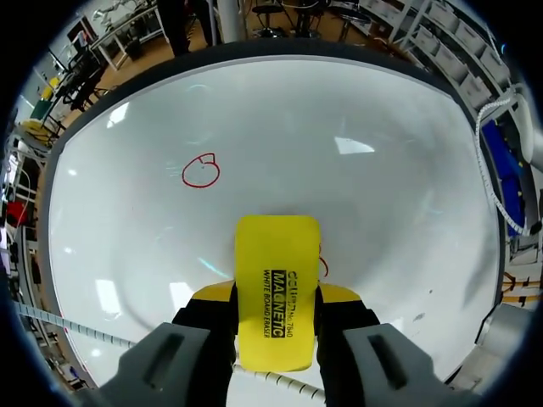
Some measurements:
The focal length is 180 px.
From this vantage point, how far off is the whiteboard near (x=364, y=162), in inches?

5.5 inches.

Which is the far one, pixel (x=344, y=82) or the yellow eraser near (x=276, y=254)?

Pixel (x=344, y=82).

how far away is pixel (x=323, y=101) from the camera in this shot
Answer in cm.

15.1 centimeters.

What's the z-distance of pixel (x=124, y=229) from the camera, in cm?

12.3 centimeters.

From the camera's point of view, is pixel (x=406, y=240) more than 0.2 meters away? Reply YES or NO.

NO.

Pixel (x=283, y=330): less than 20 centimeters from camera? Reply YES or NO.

YES.

